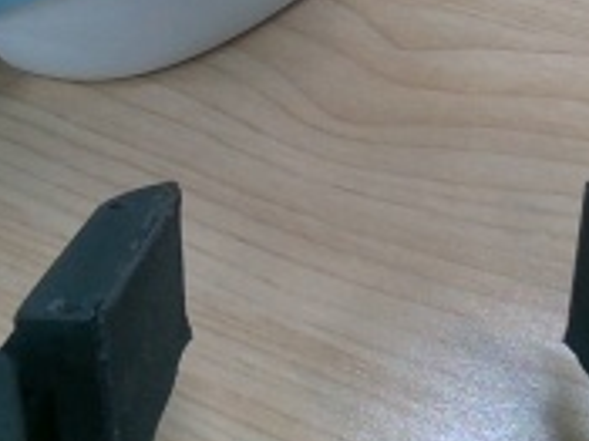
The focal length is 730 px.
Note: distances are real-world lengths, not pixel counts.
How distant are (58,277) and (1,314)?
78mm

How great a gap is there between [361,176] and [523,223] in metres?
0.033

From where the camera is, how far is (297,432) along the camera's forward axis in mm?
122

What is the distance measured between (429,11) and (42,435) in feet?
0.445

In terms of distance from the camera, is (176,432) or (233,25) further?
(233,25)

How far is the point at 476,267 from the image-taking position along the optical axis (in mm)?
133

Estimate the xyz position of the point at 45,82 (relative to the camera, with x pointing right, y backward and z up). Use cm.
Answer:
(-6.1, -18.0, 3.4)

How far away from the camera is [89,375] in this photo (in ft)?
0.227

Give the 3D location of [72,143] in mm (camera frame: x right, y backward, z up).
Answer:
(-51, -168, 18)

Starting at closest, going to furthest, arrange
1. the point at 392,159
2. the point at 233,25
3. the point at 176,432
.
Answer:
the point at 176,432, the point at 392,159, the point at 233,25

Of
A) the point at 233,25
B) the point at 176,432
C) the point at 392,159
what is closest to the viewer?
the point at 176,432

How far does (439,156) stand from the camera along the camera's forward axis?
148 mm

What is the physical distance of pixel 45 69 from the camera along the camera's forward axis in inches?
6.72

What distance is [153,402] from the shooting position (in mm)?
85

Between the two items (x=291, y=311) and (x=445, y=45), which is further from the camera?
(x=445, y=45)

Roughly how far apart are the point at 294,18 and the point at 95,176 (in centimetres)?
6.2

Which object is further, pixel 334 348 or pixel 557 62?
pixel 557 62

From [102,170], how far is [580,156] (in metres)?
0.100

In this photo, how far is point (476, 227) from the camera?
138mm

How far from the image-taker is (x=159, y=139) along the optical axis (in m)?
0.164

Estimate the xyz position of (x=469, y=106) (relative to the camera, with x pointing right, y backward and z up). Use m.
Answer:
(0.037, -0.154, 0.025)

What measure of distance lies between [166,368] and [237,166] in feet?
0.234

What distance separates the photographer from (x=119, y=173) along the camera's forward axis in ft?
0.526
